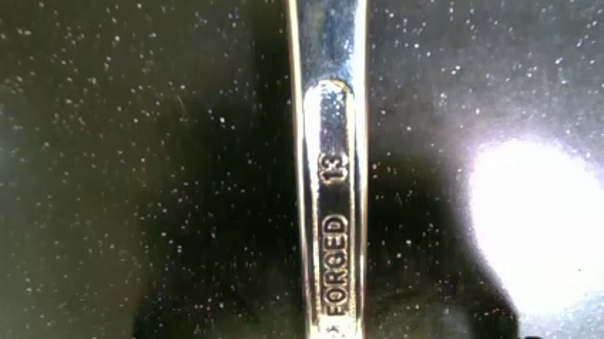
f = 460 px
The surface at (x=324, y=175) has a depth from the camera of 3.5 inches.
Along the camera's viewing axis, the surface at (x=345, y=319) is 3.8 inches out.
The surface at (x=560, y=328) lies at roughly 3.8 inches from the camera.
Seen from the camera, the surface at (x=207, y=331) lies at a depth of 3.8 inches.
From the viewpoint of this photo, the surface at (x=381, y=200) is 3.6 inches away.
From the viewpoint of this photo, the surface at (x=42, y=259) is 3.7 inches away.
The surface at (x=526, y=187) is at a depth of 3.5 inches.
